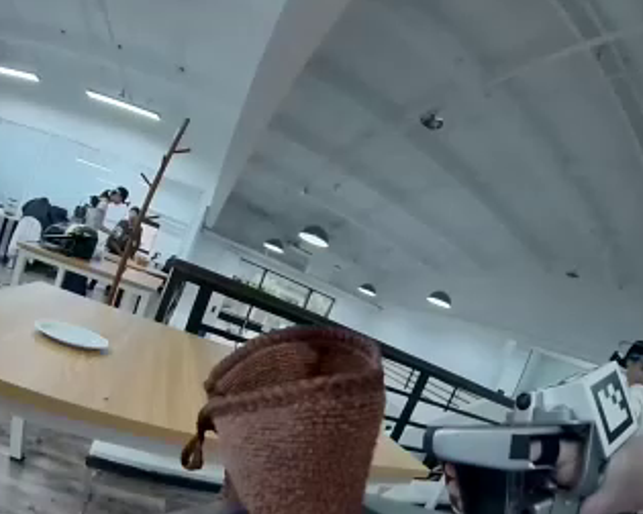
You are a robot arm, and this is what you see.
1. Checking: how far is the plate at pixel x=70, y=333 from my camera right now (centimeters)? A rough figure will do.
~56 centimeters
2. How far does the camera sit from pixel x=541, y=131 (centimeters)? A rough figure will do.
~285 centimeters
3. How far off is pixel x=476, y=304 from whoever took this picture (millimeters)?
~5703 millimeters
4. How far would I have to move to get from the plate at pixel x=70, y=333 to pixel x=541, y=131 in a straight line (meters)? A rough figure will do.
~3.92 meters
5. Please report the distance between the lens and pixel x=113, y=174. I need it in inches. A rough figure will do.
~193 inches
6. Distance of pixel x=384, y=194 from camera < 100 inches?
no
